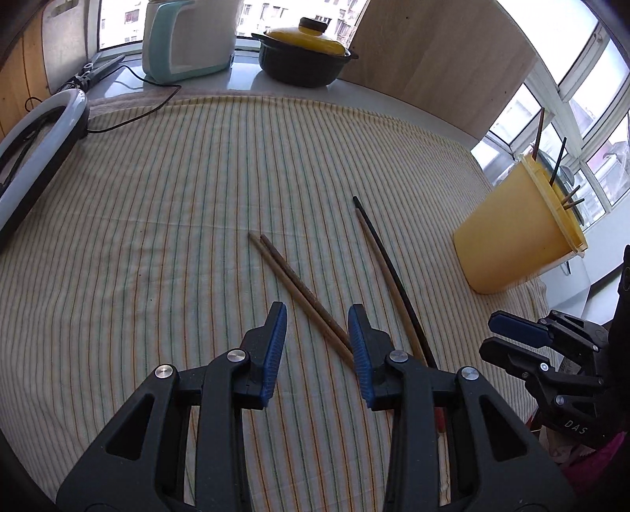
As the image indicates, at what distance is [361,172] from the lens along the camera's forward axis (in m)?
0.264

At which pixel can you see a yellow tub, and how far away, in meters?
(516, 240), 0.172 meters

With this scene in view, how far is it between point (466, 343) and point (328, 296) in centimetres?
15.4

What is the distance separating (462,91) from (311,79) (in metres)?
0.452

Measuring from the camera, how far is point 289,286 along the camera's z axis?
0.169 metres

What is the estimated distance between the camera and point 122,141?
179 mm

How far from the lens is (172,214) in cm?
16.6

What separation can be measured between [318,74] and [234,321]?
1.293 ft

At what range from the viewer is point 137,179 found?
0.167 meters

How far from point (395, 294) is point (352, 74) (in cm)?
48.1

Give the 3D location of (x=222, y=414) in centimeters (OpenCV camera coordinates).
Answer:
(-2.5, 4.4, 5.0)

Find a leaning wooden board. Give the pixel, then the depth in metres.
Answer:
(433,59), 0.392 metres

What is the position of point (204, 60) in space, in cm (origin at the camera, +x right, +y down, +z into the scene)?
(-17.1, -29.2, 26.2)

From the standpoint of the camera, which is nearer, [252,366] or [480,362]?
[252,366]

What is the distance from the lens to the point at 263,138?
0.790ft

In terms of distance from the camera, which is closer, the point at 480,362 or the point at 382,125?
the point at 480,362

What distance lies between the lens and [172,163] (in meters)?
0.188

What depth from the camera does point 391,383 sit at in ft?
0.218

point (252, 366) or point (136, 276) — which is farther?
point (136, 276)
